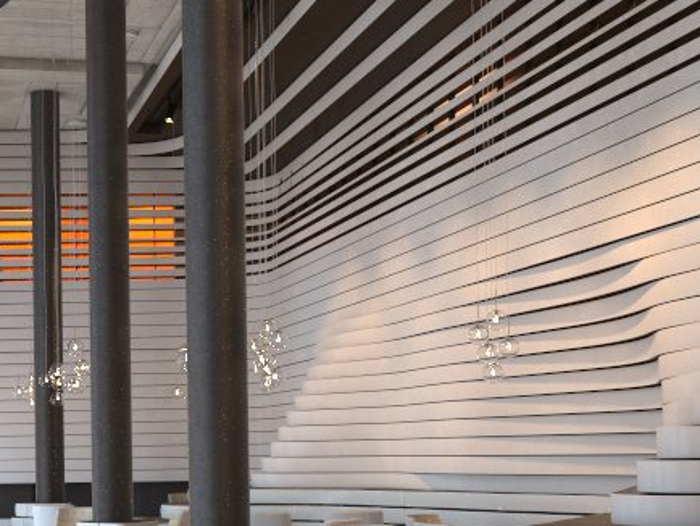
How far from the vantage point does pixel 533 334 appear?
506 inches

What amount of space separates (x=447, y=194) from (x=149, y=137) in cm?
783

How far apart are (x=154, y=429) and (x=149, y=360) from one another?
1.04 meters

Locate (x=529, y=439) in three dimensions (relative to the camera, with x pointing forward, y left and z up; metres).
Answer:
(13.15, -1.64, -1.62)

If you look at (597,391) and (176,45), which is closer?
(597,391)

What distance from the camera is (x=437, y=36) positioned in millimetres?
14606

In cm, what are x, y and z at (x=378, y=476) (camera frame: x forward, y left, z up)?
(1554, -32, -233)

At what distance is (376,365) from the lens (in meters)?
15.8

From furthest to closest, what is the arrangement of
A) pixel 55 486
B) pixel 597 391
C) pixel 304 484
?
1. pixel 55 486
2. pixel 304 484
3. pixel 597 391

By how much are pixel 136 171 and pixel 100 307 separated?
881 centimetres

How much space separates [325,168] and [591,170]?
7.50 m

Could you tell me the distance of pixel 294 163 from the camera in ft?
66.3

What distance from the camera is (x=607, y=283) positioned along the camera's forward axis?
11444 millimetres

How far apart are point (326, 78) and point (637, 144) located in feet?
21.2

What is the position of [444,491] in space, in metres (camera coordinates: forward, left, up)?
(14.14, -0.94, -2.26)

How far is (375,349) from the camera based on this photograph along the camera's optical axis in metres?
16.0

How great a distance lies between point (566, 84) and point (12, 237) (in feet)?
41.4

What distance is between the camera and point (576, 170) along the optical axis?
11742 millimetres

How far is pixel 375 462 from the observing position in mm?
15596

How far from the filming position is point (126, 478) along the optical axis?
12.7m

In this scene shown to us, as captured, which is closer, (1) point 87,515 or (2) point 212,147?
(2) point 212,147

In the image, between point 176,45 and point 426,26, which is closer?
point 426,26

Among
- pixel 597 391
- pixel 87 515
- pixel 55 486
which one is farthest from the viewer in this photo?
pixel 55 486
